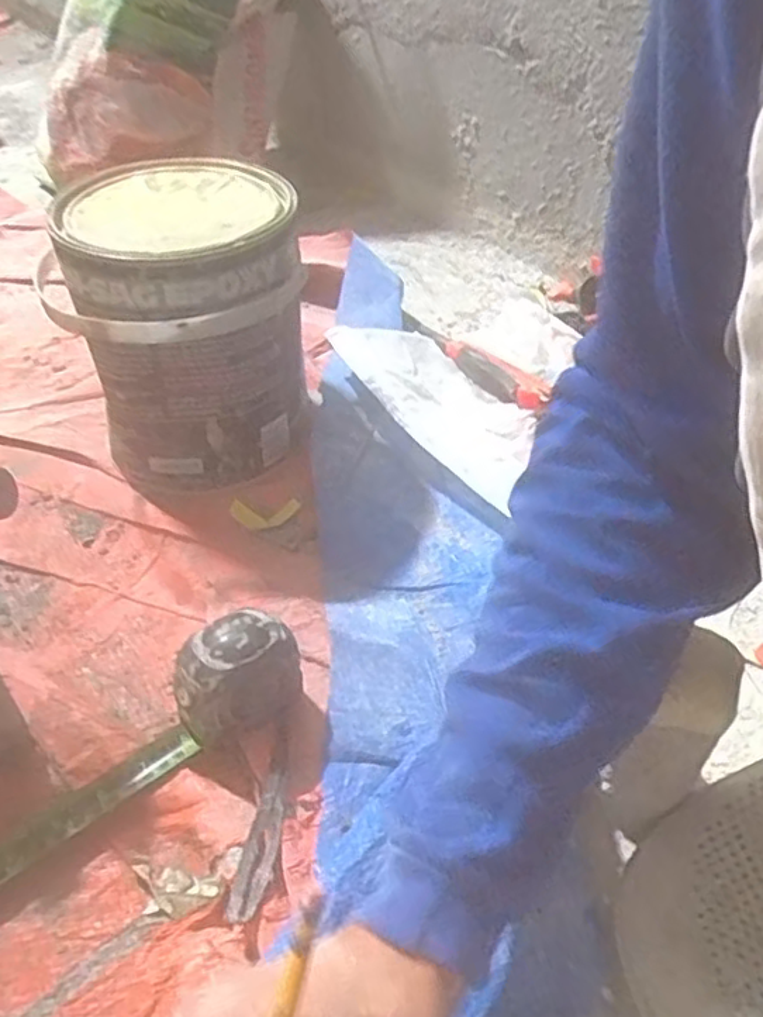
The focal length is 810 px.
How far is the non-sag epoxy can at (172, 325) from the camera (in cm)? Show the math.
Endpoints: (170, 160), (170, 496)
Real size ~ 24.2 cm
Apparent size = 496 - 160 = 336 px
Distance from the camera = focal length * real size / apparent size = 810 * 24.2 / 336 = 58.3 cm
